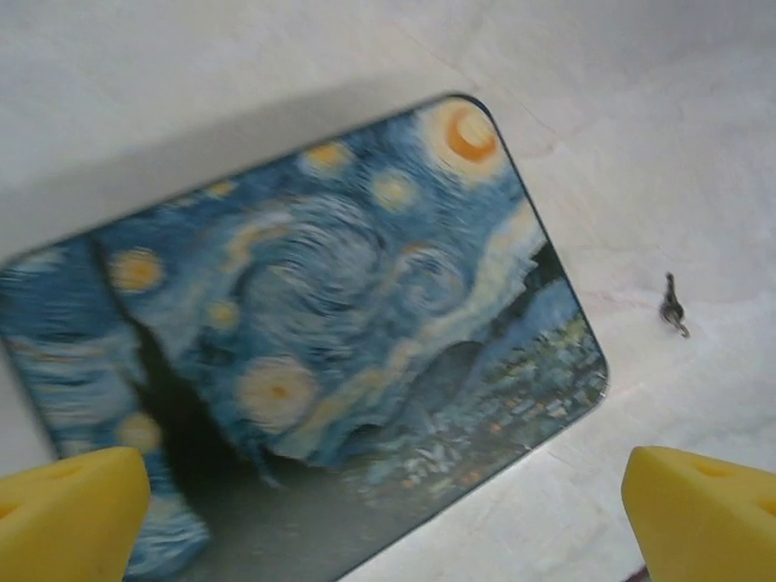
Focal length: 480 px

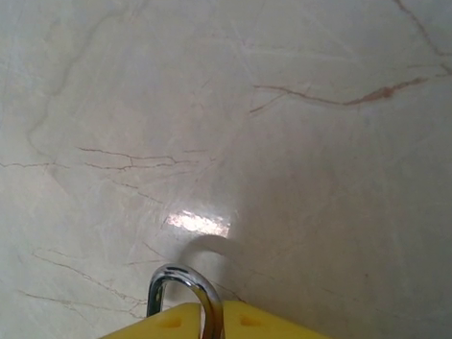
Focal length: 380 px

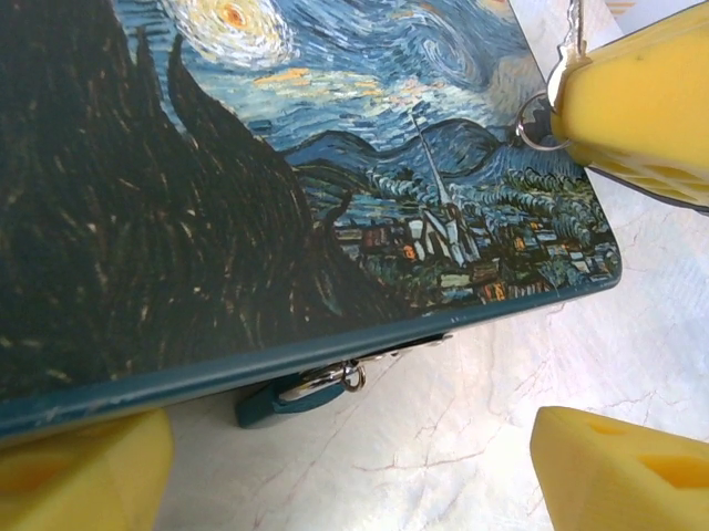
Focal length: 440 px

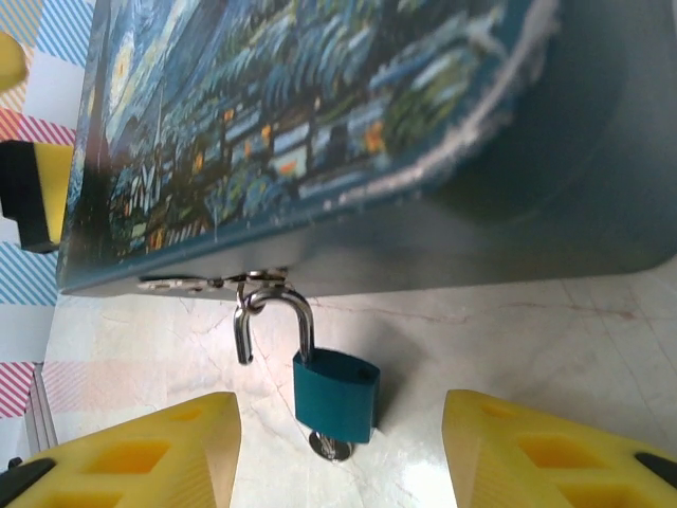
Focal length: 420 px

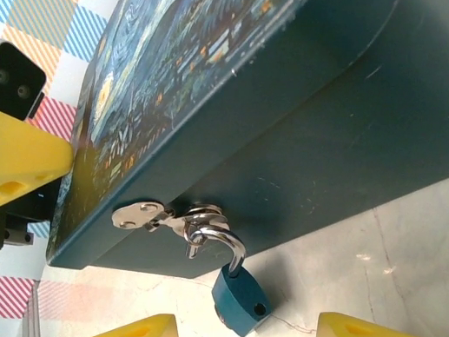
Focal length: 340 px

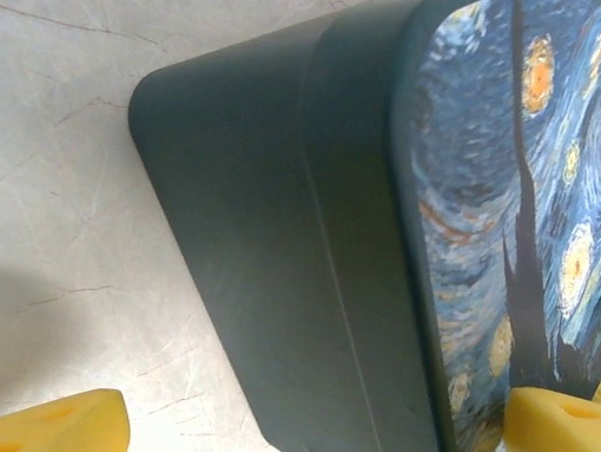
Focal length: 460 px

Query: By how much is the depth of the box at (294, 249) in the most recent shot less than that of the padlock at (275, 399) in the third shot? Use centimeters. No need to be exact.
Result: 5 cm.
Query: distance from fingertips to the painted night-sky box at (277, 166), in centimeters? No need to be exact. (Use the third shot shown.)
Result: 6 cm.
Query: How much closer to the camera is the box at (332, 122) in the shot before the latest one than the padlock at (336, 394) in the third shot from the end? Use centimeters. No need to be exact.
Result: 4 cm.
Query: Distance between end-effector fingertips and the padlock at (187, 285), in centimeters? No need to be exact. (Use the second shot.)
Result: 1 cm.
